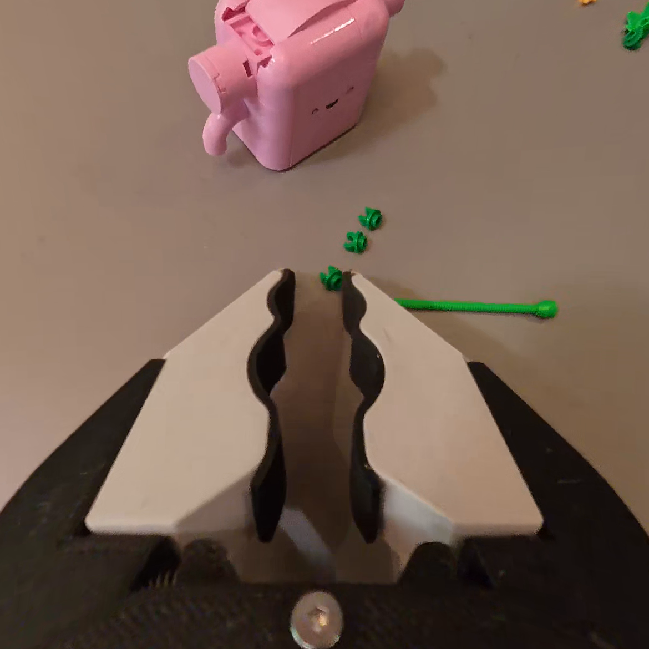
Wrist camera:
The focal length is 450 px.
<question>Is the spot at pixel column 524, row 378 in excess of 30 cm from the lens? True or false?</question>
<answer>false</answer>
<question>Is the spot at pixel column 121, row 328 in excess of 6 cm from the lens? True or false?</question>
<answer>true</answer>
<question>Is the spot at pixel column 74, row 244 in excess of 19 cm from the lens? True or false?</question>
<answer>false</answer>
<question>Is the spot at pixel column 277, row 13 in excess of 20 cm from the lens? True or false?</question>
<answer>false</answer>
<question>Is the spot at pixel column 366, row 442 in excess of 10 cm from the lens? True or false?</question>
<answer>false</answer>
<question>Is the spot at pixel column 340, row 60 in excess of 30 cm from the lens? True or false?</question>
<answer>false</answer>
